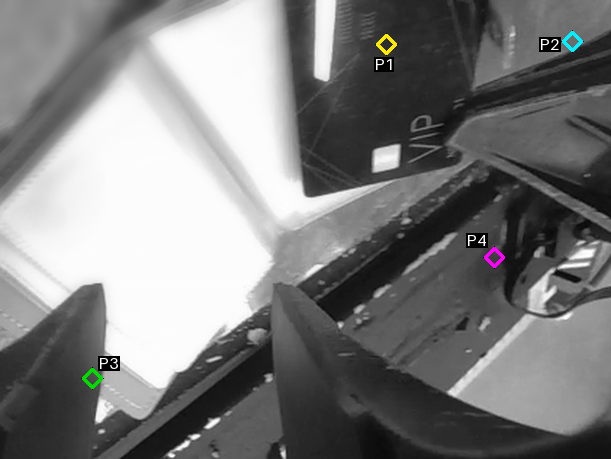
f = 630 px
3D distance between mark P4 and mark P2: 128 millimeters
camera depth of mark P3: 121 millimeters
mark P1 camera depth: 181 millimeters
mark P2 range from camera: 379 millimeters
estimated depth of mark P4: 393 millimeters
